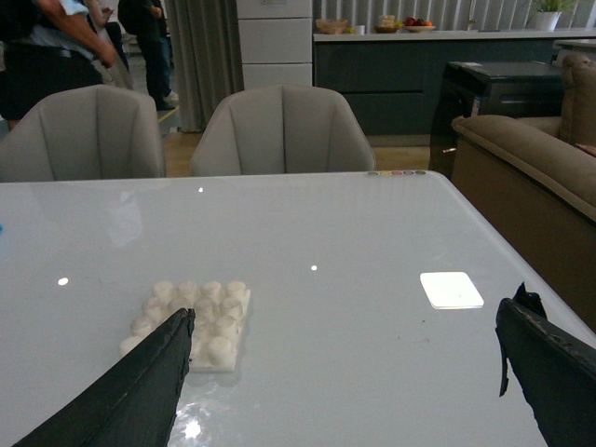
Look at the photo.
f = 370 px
Guess how far point (321, 352) is from the lens. No need to be exact. approximately 17 inches
What's the distance to point (346, 352) from the camera position? No need to be exact. approximately 17 inches
how far away is point (223, 282) from point (346, 352)
No need to be exact. approximately 8 inches
Is point (221, 211) more distant from the camera than 20 inches? (yes/no) yes
